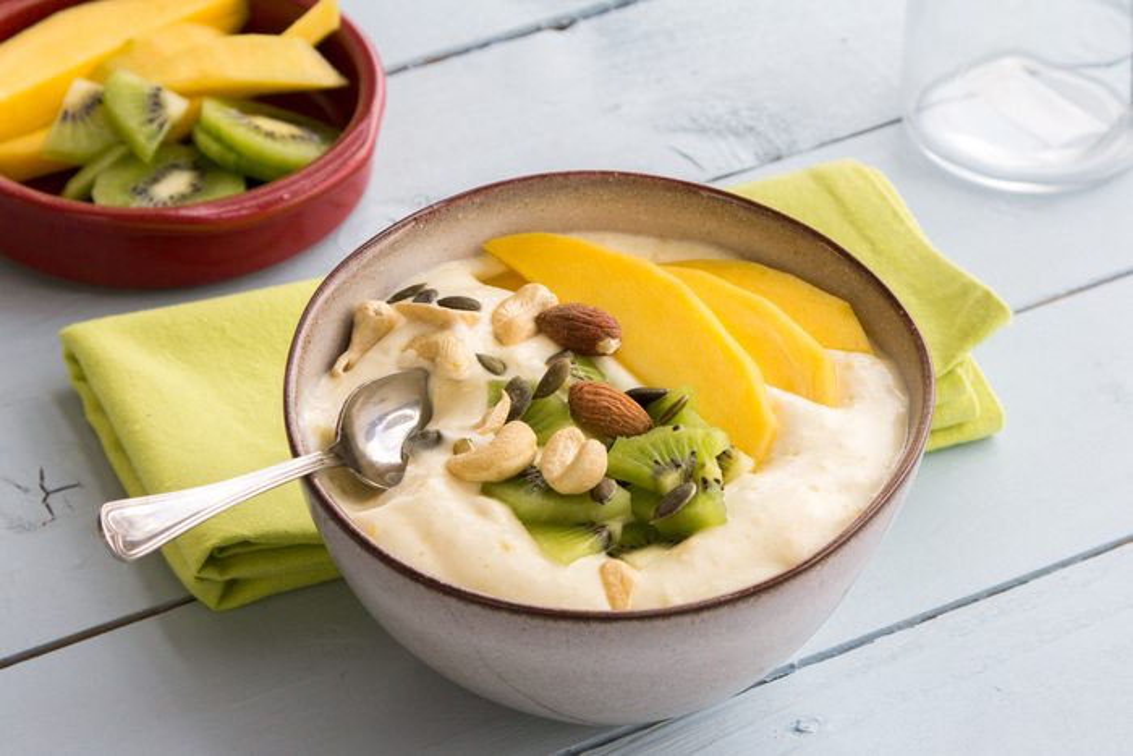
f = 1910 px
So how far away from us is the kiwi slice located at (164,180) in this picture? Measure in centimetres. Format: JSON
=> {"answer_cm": 59.2}
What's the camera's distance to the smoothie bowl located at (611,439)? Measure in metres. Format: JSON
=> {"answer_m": 0.433}
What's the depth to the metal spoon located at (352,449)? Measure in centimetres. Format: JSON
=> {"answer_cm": 43.2}
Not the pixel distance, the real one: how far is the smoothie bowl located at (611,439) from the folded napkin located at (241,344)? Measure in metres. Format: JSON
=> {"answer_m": 0.141}
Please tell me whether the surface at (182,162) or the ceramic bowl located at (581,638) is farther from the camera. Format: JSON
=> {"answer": "surface at (182,162)"}
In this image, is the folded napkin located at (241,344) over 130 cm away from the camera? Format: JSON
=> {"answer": false}
